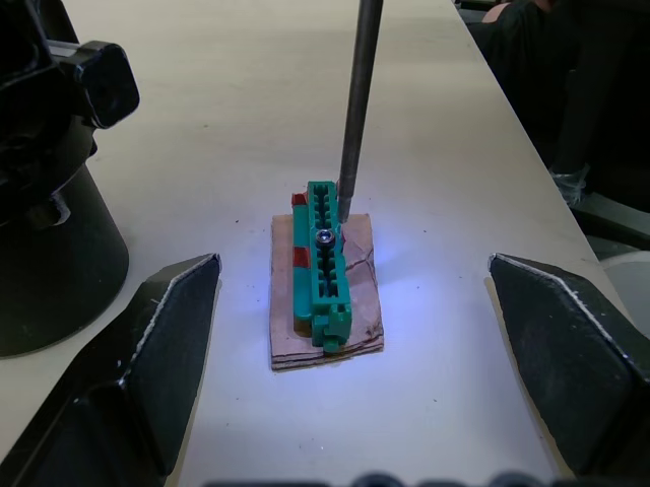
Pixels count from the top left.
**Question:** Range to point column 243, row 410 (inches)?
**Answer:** 3

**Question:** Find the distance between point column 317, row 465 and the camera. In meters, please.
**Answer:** 0.08

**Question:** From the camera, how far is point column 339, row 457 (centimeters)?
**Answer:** 8

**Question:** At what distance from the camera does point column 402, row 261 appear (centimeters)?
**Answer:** 11

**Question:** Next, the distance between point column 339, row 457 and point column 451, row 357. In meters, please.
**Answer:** 0.03

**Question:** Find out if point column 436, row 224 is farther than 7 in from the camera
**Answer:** No.

